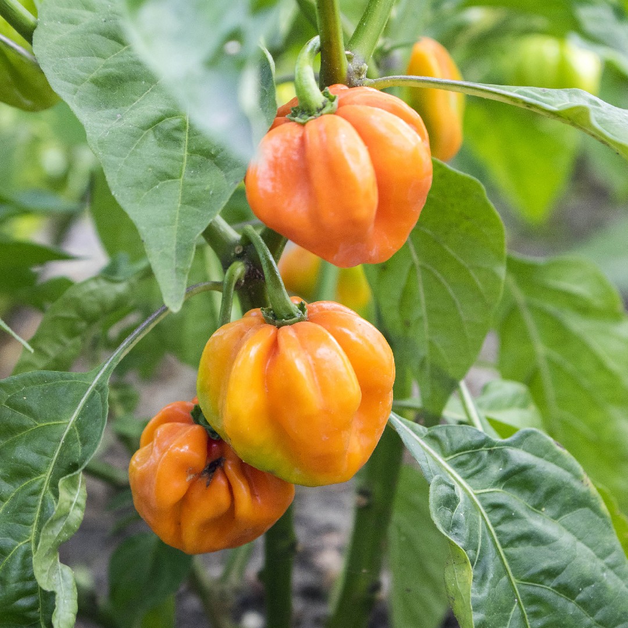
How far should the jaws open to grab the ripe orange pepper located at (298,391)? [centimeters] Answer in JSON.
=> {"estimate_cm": 4.0}
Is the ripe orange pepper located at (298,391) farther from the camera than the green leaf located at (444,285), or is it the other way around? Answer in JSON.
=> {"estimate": "green leaf"}
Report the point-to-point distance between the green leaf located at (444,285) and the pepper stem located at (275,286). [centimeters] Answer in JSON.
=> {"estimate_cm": 6.5}
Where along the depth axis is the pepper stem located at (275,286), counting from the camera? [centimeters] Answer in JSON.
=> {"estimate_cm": 22.0}
